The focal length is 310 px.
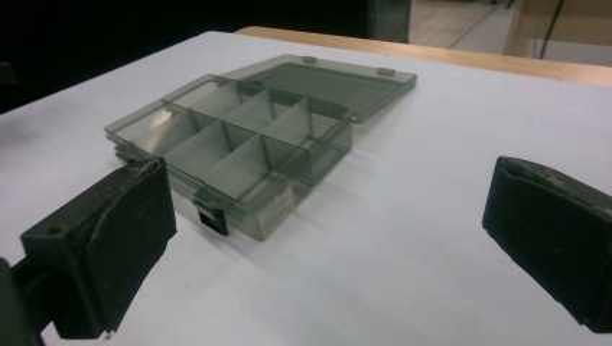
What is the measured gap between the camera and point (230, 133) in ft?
0.921

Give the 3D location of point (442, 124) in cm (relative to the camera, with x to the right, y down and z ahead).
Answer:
(13.1, -4.6, 29.9)

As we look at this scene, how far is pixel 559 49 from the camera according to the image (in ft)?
4.440

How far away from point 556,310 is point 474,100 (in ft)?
0.735

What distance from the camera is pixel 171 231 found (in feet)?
0.286

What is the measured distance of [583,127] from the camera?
0.877ft

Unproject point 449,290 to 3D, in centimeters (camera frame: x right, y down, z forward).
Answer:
(8.2, 6.7, 17.8)

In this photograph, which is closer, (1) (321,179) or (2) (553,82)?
(1) (321,179)

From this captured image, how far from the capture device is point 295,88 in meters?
0.387

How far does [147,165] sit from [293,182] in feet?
0.481

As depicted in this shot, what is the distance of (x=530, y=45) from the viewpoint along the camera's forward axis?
1.265 m

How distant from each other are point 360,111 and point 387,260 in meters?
0.154

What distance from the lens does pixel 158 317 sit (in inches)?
7.40

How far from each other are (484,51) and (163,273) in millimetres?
2314

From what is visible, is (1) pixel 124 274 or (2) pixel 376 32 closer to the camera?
(1) pixel 124 274

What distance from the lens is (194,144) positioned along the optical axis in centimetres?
26.1
